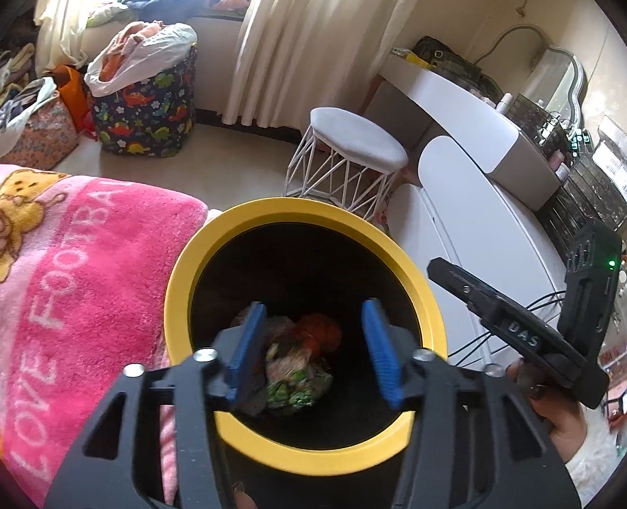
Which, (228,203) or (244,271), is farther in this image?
(228,203)

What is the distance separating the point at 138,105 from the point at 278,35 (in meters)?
0.653

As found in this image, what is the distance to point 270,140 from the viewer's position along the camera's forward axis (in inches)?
51.37

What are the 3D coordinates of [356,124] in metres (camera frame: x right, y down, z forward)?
(0.146, -0.435, 0.750)

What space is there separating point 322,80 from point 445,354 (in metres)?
1.221

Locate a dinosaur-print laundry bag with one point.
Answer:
(146,108)

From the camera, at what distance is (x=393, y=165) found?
2.236 ft

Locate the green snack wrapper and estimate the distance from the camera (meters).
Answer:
(296, 380), 0.322 meters

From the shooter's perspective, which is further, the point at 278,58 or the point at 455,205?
the point at 278,58

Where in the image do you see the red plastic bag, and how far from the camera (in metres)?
(322,331), 0.349 metres

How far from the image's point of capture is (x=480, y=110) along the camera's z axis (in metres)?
0.442

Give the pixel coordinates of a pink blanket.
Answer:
(69, 274)

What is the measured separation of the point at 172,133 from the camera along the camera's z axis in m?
0.891

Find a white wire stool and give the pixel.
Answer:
[353,161]

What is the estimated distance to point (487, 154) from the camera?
0.432 meters

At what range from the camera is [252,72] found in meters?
0.892

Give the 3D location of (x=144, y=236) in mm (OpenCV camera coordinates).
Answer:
(-170, -18, 209)

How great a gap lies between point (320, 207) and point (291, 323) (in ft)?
0.581

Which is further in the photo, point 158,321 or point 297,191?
point 297,191

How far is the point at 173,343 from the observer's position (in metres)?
0.137

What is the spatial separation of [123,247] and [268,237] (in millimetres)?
156

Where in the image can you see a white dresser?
(494, 217)

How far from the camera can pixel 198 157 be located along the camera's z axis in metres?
1.035
